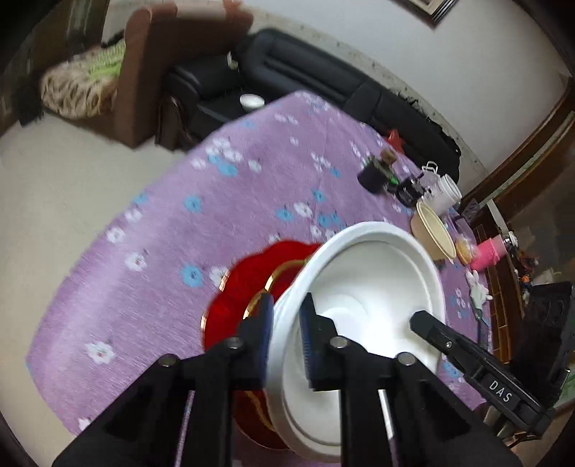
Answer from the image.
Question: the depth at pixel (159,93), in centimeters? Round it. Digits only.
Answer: 90

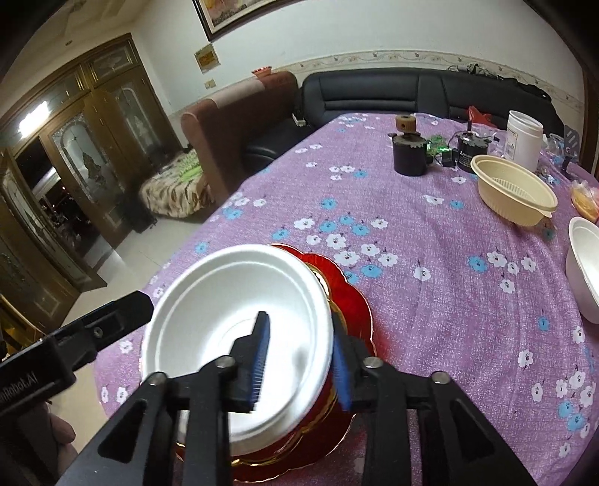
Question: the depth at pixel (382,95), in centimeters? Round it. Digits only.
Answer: 106

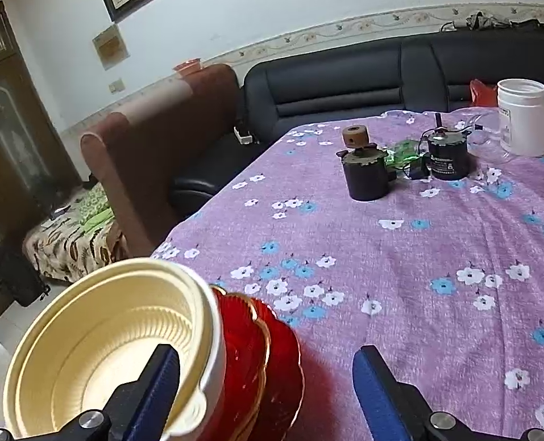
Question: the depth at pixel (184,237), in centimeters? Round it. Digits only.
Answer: 49

